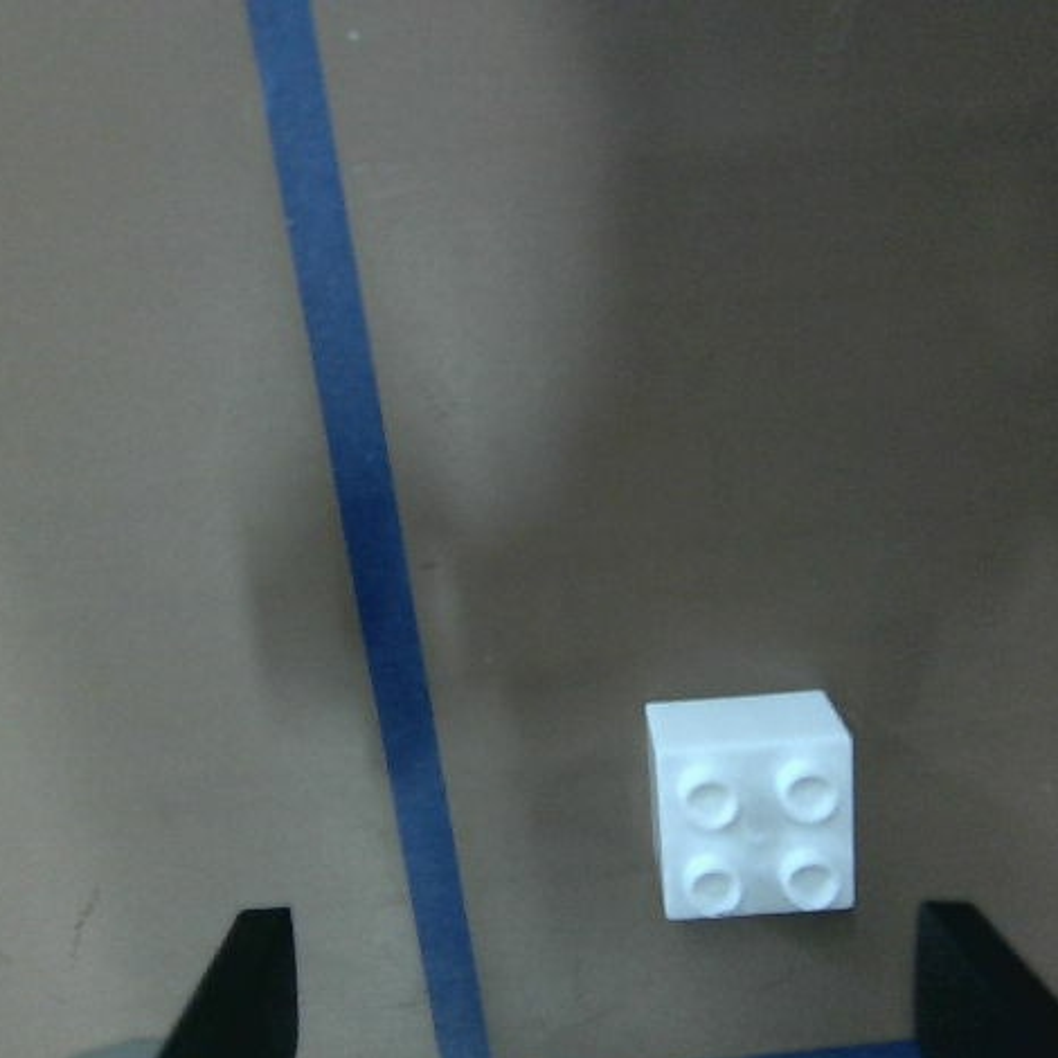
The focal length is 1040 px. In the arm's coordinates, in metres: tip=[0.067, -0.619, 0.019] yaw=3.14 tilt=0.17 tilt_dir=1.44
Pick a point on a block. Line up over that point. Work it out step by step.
Block: pixel (750, 802)
Spot straight below the gripper: (603, 825)
Error right in the image ≈ 0.023 m
Error up in the image ≈ 0.014 m
Image right, in the arm's axes = (cos(yaw), sin(yaw)) = (cos(3.14), sin(3.14)) = (-1.000, 0.002)
Image up, in the arm's axes = (-sin(yaw), cos(yaw)) = (-0.002, -1.000)
Move = error right · image right + error up · image up = 0.023 · (-1.000, 0.002) + 0.014 · (-0.002, -1.000) = (-0.023, -0.014) m
New position = tip + move = (0.067, -0.619) + (-0.023, -0.014) = (0.044, -0.633) m
Distance to move = √((-0.023)² + (-0.014)²) = 0.027 m
Lined up before moving (within 0.02 m)? 0.027 ≥ 0.02, so no
